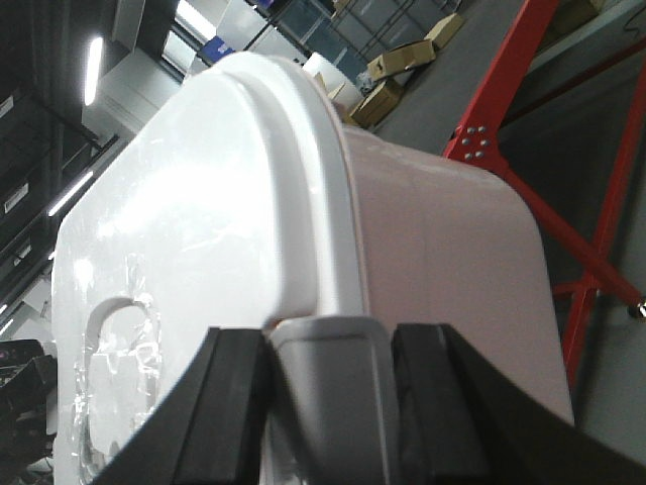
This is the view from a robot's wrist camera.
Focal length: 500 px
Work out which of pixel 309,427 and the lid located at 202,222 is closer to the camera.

pixel 309,427

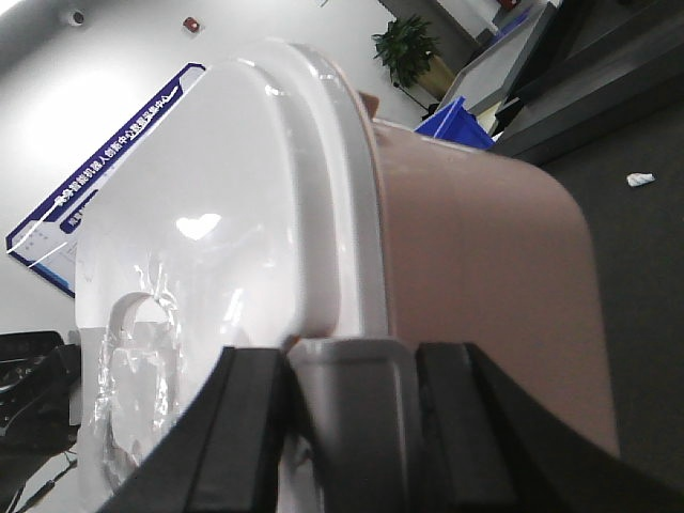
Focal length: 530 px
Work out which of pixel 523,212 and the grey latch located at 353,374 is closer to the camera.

grey latch located at 353,374

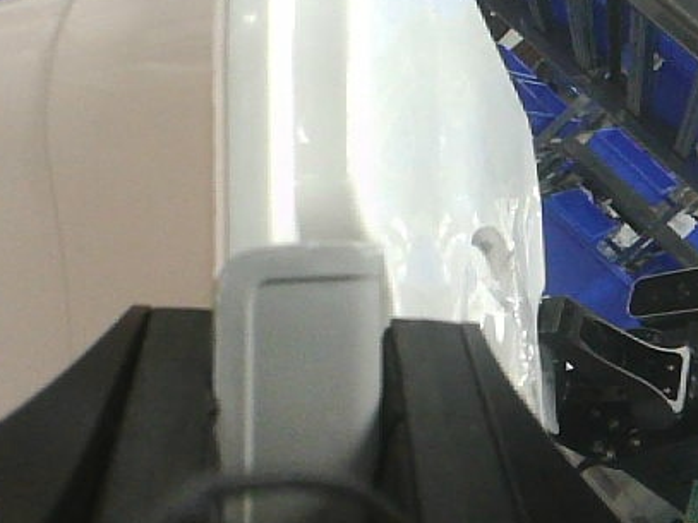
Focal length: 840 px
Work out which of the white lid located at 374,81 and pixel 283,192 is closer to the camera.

pixel 283,192

